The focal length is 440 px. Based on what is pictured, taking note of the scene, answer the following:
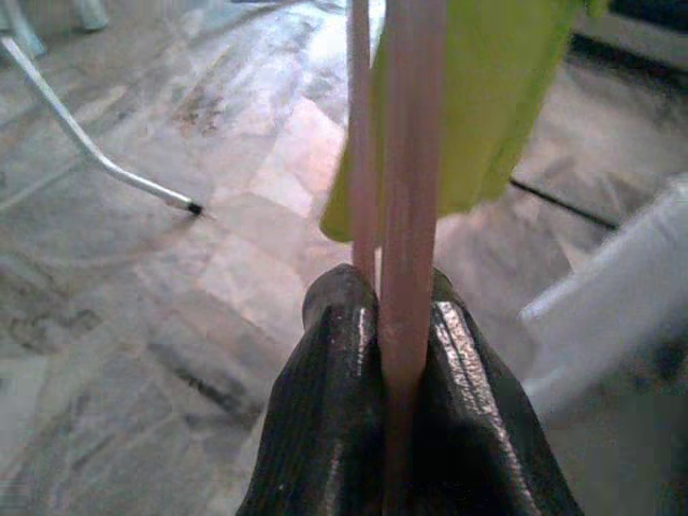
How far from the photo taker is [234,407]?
77.3cm

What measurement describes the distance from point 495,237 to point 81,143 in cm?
90.1

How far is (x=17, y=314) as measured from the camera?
2.775 feet

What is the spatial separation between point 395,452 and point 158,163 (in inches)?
44.70

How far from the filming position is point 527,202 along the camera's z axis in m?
1.09

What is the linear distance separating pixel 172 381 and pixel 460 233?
68.2 cm

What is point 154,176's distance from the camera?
1.05m

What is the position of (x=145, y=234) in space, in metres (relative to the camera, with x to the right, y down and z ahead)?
(-0.430, -0.035, 0.954)

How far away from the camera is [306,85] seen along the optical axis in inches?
50.87

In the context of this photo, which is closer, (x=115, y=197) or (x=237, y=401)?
(x=237, y=401)

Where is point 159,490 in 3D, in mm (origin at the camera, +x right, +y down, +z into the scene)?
(-293, 382, 697)

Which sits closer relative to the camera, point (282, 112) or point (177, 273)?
point (177, 273)

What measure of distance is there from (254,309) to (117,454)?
33.2cm

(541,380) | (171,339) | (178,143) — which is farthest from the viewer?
(178,143)

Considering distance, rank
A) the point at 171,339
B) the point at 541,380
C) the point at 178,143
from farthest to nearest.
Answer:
1. the point at 178,143
2. the point at 171,339
3. the point at 541,380

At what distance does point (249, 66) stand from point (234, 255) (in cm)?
68.6

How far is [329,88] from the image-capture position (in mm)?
1289

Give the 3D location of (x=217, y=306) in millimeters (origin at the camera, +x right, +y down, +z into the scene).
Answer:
(-250, 111, 874)

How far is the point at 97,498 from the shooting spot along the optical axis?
2.257ft

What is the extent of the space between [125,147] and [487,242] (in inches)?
35.93

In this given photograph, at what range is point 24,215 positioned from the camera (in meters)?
0.96

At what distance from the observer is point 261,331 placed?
85.3 centimetres

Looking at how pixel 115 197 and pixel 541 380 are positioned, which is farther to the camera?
pixel 115 197
